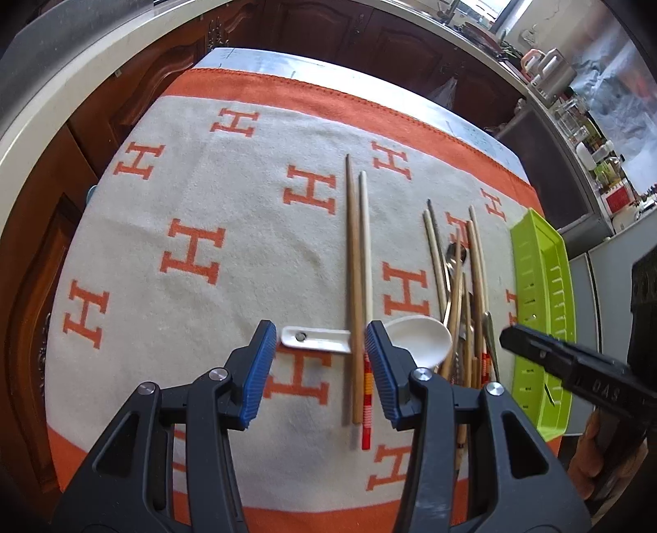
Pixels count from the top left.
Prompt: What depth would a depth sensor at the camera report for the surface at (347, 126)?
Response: About 26.3 cm from the camera.

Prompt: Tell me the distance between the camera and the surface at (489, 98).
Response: I'd estimate 72.9 cm.

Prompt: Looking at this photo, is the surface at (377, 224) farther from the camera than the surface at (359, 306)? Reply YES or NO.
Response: YES

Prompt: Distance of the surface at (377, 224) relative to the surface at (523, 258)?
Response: Roughly 21.4 cm.

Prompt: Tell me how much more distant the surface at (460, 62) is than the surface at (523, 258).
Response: Looks like 37.7 cm.

